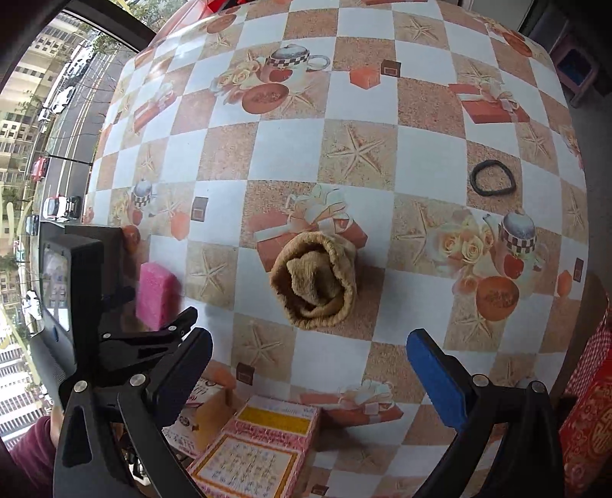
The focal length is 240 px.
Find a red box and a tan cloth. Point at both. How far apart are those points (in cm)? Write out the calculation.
Red box: at (483, 111), depth ~ 14.9 cm
Tan cloth: at (313, 270), depth ~ 11.8 cm
Offset in the image plane ~ 22.8 cm
Depth offset = 14.9 - 11.8 = 3.1 cm
Distance = sqrt(offset in the image plane**2 + depth offset**2) = sqrt(22.8**2 + 3.1**2) = 23.0 cm
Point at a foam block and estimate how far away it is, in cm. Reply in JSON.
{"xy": [158, 298], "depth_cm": 21.9}
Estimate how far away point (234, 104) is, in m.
0.207
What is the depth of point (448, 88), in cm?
15.5
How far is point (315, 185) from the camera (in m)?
0.193
